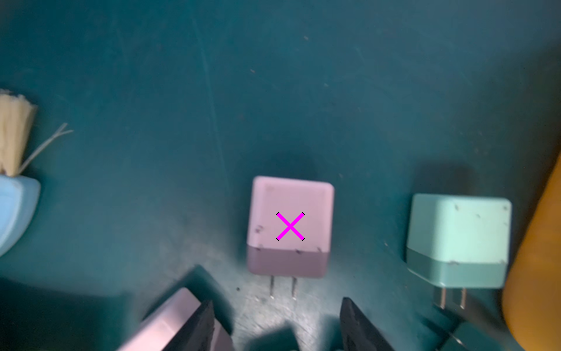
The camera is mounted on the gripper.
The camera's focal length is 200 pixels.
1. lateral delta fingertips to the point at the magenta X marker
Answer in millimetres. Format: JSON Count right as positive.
{"right_mm": 6}
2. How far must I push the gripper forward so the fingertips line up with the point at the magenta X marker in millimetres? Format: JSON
{"value_mm": 15}
